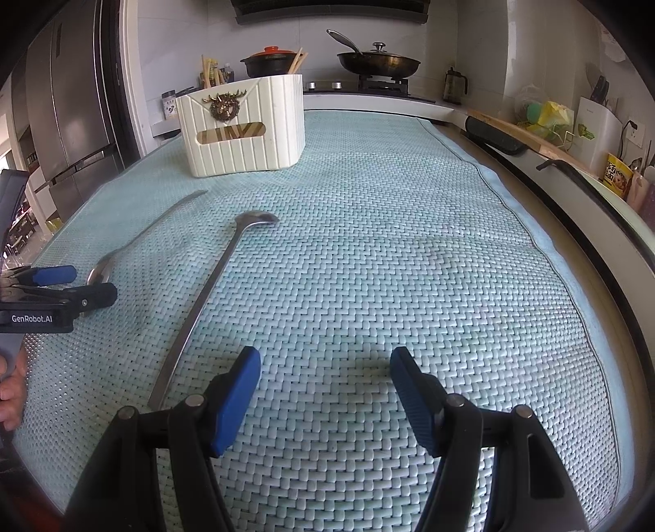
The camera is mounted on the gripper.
Operator: Distance of the slim long-handled spoon located at (x=201, y=301) relative to the spot at pixel (x=512, y=403) (cm)?
Robot: 19.5 cm
Operator: Distance of the spot at pixel (x=307, y=476) relative to the spot at pixel (x=144, y=104) (cm)?
Robot: 104.8 cm
Operator: Distance of the spot at pixel (x=166, y=326) relative to the spot at pixel (x=301, y=268) (cm)?
Robot: 9.9 cm
Operator: Distance of the spot at pixel (x=320, y=254) relative to the spot at pixel (x=323, y=141) (cm)?
Robot: 30.6 cm
Operator: Between the slim long-handled spoon located at (x=201, y=301) and the spot at pixel (x=144, y=104), what's closest to the camera?
Robot: the slim long-handled spoon located at (x=201, y=301)
Operator: If you measured from the camera, would the spot at pixel (x=166, y=326) or the spot at pixel (x=320, y=254) be closer?
Robot: the spot at pixel (x=166, y=326)
